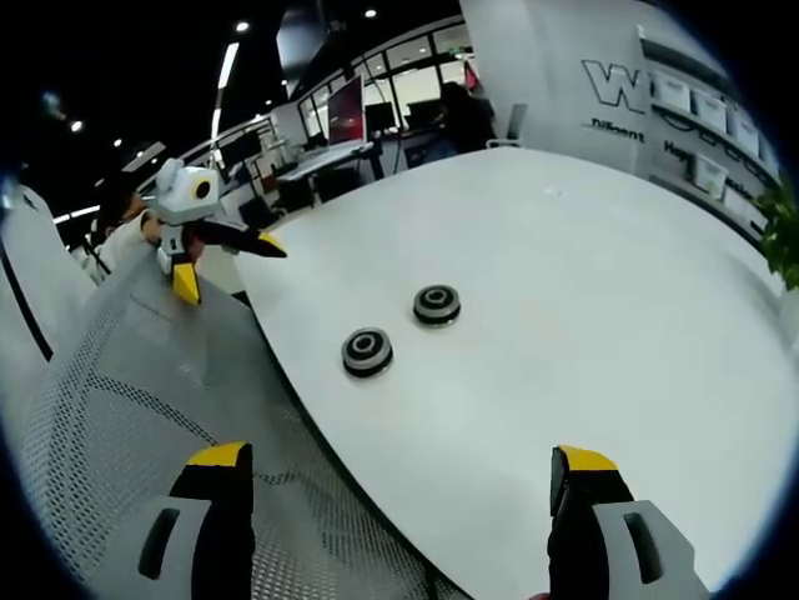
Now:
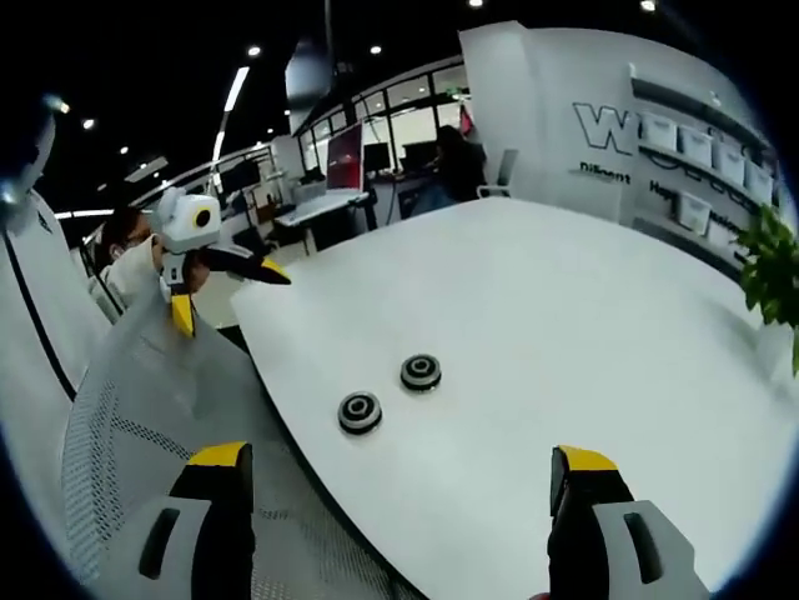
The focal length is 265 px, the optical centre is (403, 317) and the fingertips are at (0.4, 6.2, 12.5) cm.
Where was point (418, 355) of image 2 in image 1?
[433, 286]
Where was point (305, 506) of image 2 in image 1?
[309, 463]
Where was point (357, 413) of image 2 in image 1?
[363, 351]
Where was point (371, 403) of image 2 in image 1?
[379, 339]
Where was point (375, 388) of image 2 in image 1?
[383, 324]
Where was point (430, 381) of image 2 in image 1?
[447, 314]
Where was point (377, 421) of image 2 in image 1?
[387, 359]
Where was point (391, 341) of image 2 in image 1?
[401, 276]
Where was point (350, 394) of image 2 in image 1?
[355, 331]
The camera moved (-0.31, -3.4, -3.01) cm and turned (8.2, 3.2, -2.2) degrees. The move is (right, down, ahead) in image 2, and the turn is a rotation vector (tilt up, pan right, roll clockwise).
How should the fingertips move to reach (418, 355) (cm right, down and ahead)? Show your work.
In image 1: (433, 286)
Lens distortion: small
With the camera's turn undone = (433, 286) rotated by (-8.2, -3.2, 2.2) degrees = (418, 325)
Disparity in y = 325 − 355 = -30 px
Pixels from centre = 325 − 317 = 8 px
Depth = (focal length × move down − pixels from centre × move ahead) ÷ disparity = (265 × (-3.4) − 8 × (-3.01)) ÷ (-30) = (-901 − (-24.08)) ÷ (-30) = -876.92 ÷ (-30) = 29.2 cm
Right of the camera = (x − centre x) × depth ÷ focal length = (418 − 403) × 29.2 ÷ 265 = 1.7 cm
Down from the camera = (y − centre y) × depth ÷ focal length = (355 − 317) × 29.2 ÷ 265 = 4.2 cm
Offset = (right, down, depth) − fingertips = (1.7, 4.2, 29.2) − (0.4, 6.2, 12.5) = (1.3, -2.0, 16.7) cm
Between the fingers? no
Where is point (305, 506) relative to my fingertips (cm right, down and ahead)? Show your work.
In image 1: (309, 463)
Lens distortion: too large to triangulate
Depth by eye ≈ 18.5 cm
Right of the camera ≈ -9.0 cm
Down from the camera ≈ 17.3 cm
Offset = (right, down, depth) − fingertips = (-9.0, 17.3, 18.5) − (0.4, 6.2, 12.5) = (-9.4, 11.1, 6.0) cm
Between the fingers? no
